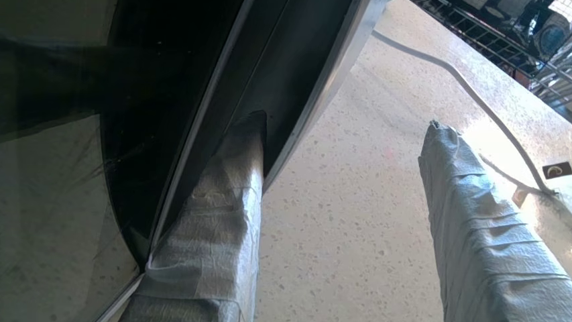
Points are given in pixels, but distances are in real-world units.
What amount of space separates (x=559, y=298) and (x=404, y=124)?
1.273 ft

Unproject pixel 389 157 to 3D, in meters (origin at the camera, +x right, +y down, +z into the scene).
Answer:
(0.100, -0.003, 0.410)

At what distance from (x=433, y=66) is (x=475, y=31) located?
60.3cm

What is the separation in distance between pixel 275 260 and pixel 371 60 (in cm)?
30.3

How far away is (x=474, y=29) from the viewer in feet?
3.43

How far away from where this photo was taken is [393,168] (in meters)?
0.40

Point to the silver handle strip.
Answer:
(357, 42)

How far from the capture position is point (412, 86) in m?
0.50

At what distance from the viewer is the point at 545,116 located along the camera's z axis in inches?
23.71

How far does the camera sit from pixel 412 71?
523 mm

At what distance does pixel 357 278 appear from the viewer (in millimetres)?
309

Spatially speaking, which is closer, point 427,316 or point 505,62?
point 427,316

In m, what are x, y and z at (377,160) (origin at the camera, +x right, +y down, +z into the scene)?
(0.086, 0.000, 0.400)

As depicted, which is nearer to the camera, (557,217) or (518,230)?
(518,230)

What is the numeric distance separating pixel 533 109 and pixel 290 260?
1.596 feet

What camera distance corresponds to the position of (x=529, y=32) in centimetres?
99.3

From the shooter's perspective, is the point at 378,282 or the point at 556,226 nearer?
the point at 378,282

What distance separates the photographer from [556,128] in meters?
0.59
